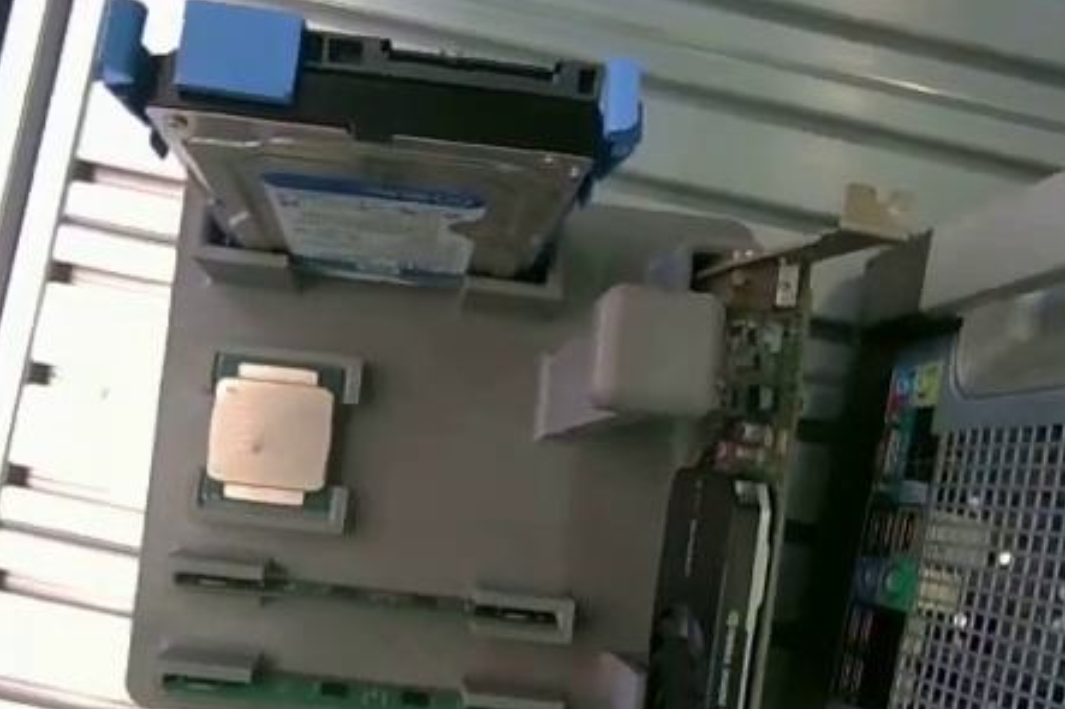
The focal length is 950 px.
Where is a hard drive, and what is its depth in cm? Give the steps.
Location: (357, 155)
Opposite edges: (147, 119), (590, 184)
Size in pixels = sqrt((590 - 147)^2 + (184 - 119)^2) = 448 px
Actual size ≈ 10.5 cm
Distance = focal length * actual size / size in pixels = 950 * 10.5 / 448 = 22.3 cm
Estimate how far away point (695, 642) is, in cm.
29.7
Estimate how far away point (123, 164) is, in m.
0.364
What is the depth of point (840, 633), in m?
0.347
